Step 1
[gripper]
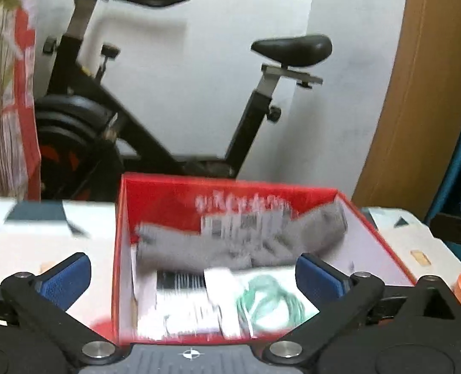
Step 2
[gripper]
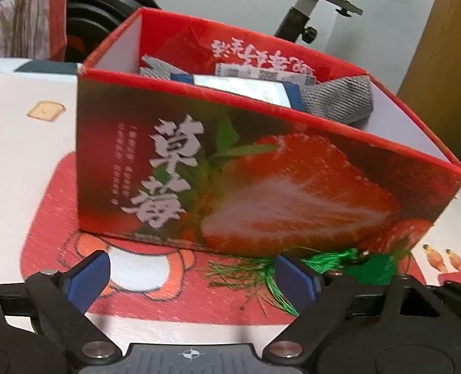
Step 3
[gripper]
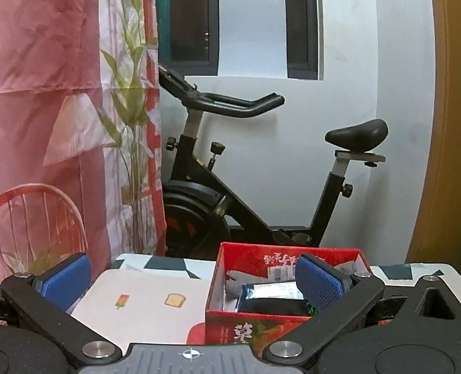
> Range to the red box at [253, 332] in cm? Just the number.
45.2
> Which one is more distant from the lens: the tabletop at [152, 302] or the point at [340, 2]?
point at [340, 2]
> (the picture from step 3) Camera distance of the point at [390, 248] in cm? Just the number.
110.9
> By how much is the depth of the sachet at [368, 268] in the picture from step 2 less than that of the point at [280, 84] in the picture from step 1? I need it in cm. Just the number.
100.4
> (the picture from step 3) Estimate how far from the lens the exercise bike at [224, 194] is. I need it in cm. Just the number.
122.0
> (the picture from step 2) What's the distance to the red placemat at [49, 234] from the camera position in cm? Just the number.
20.7
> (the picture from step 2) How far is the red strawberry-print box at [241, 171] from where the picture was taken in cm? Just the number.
19.1
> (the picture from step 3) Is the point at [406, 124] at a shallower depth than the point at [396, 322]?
No
